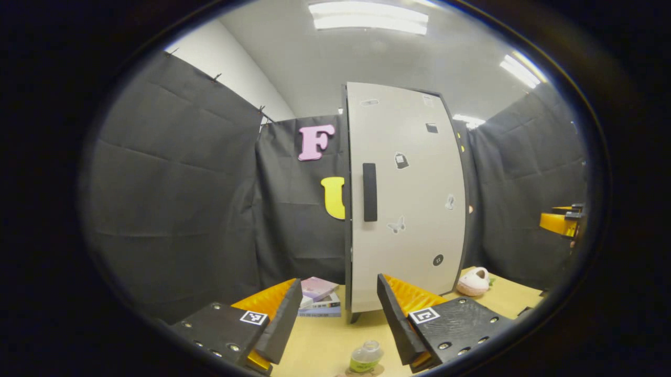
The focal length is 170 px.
Q: Compare the depth of point (329, 275) and point (299, 169). Which is farther? Reply in plain English.
A: I'd go with point (299, 169).
Q: Can you tell how far point (255, 184) is from the camera? Reply in plain English.
A: Point (255, 184) sits about 1.153 m away.
Q: I need the actual distance from point (329, 275) to point (285, 214), not the on-screen one. Reply in plain English.
A: It's about 0.563 m.
